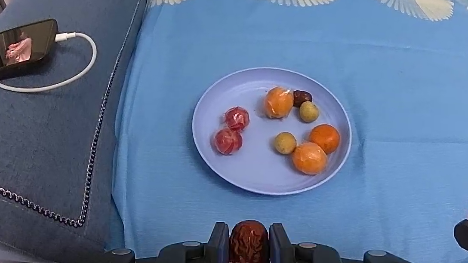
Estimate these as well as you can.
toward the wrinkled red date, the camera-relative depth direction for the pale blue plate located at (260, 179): closer
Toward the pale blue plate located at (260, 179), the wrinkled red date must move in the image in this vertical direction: up.
